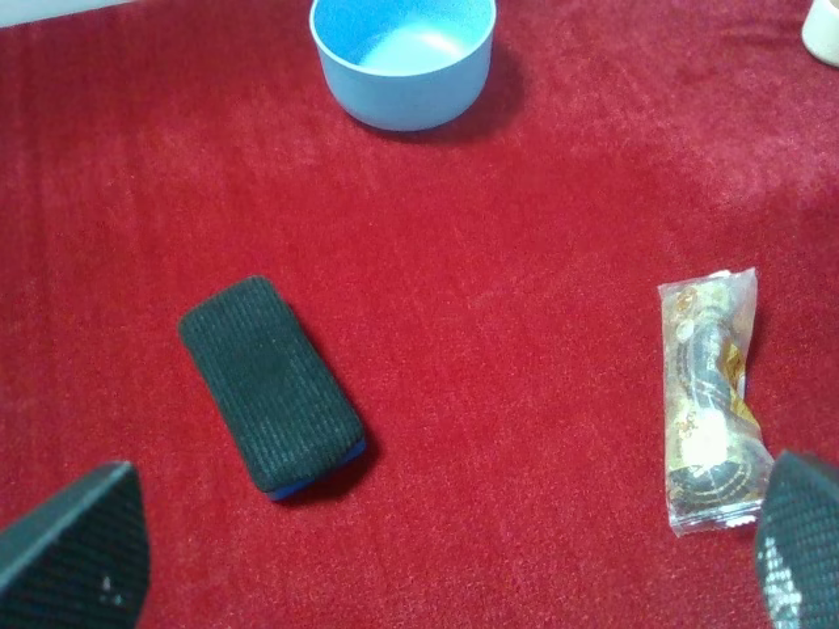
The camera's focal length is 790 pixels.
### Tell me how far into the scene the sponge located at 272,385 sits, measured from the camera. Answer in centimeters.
38.1

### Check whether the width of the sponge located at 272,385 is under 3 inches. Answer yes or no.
Yes.

